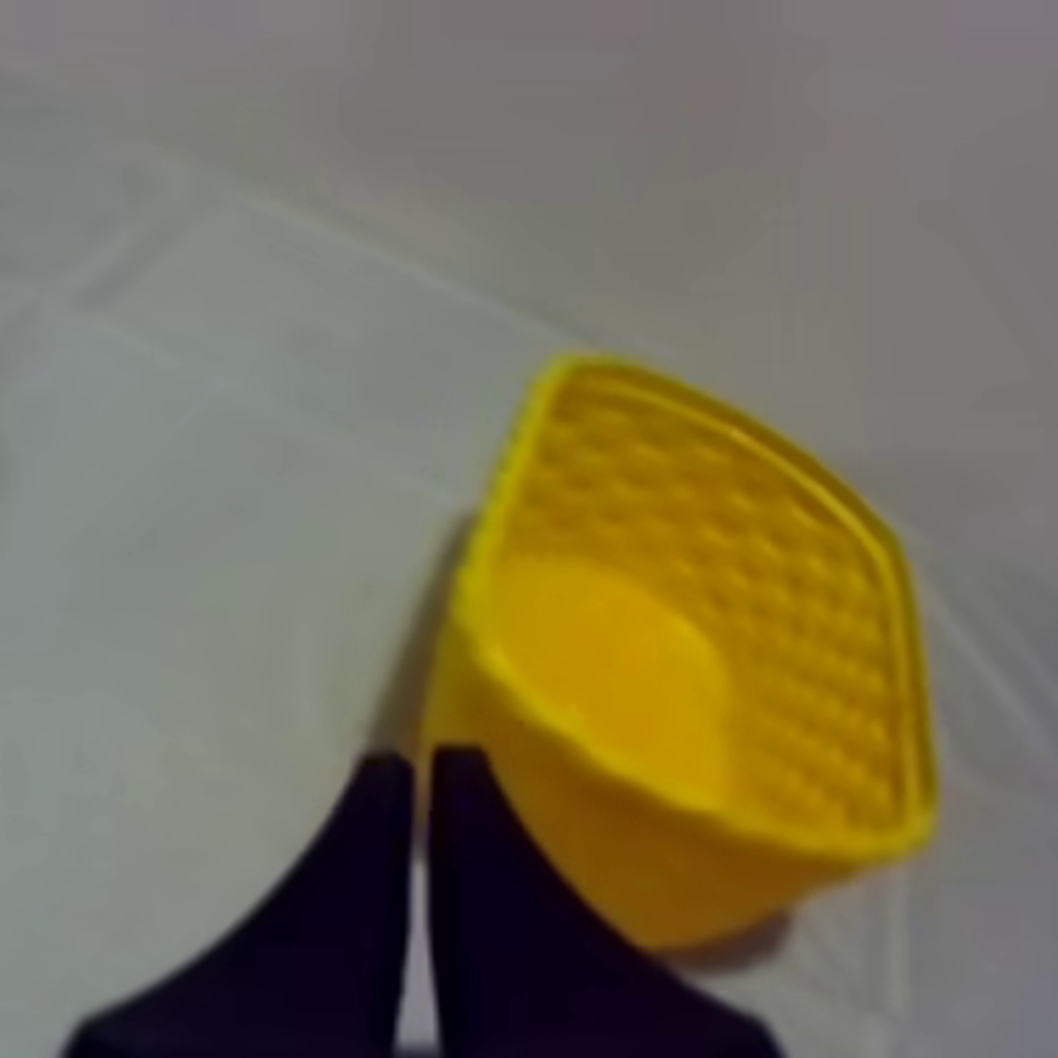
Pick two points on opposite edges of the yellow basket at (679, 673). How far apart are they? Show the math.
Actual size ≈ 16.8 cm
Edges: (496, 483), (890, 857)
Apparent size = sqrt((890 - 496)^2 + (857 - 483)^2) = 543 px
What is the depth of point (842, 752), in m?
0.39
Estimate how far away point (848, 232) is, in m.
0.59
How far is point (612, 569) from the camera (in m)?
0.49
